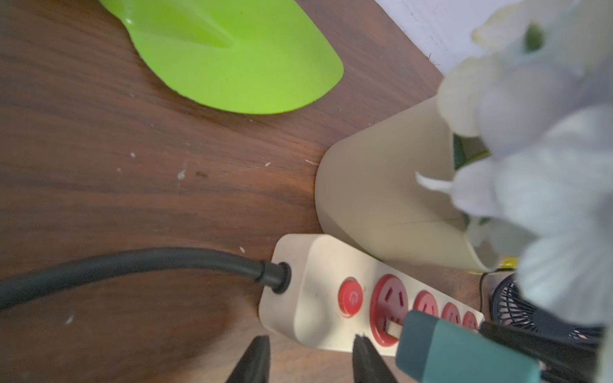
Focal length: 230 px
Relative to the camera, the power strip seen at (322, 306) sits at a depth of 10 cm.
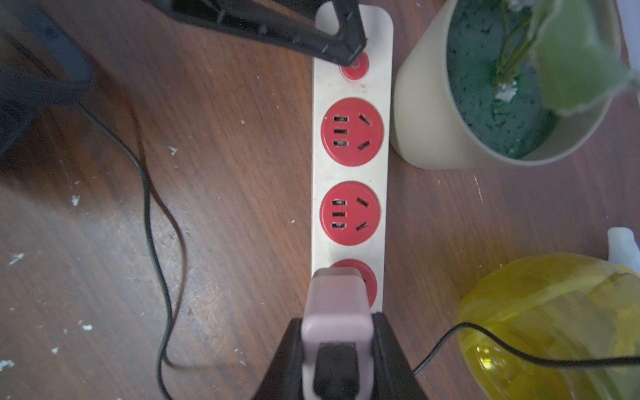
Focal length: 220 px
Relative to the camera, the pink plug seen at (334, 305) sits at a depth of 8 cm.
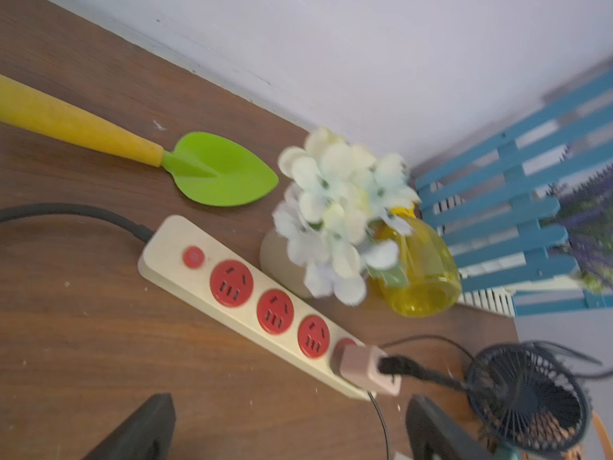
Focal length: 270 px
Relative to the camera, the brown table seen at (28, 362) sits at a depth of 15 cm.
